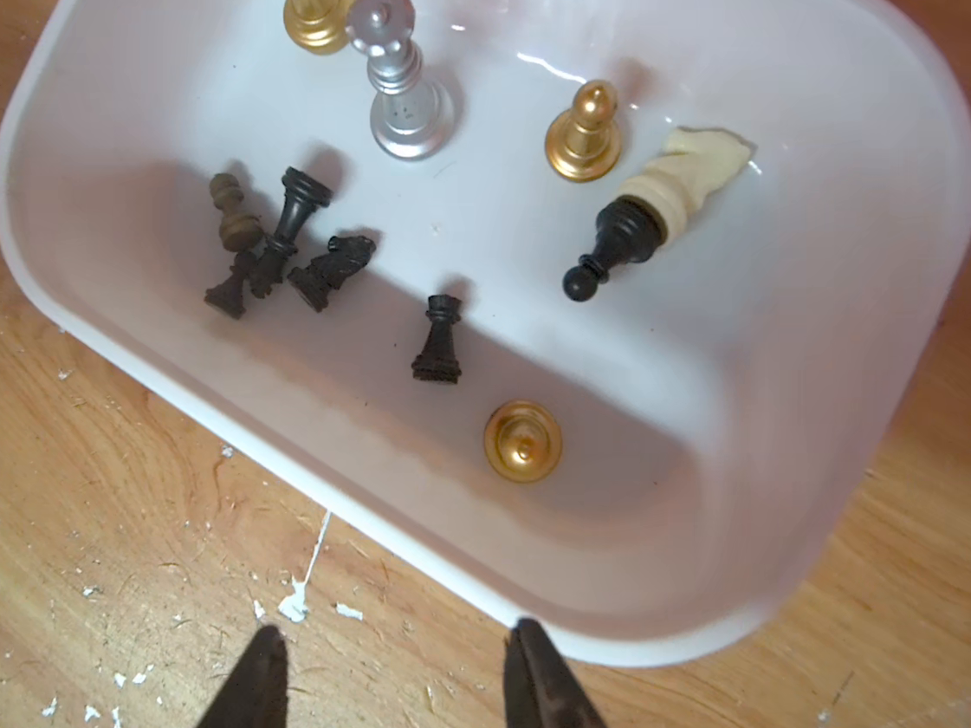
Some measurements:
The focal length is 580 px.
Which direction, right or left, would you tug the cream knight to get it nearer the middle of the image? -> left
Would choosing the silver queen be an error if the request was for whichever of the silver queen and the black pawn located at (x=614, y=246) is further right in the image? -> yes
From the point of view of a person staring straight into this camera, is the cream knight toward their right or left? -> left
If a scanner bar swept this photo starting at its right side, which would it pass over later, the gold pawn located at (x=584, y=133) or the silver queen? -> the silver queen
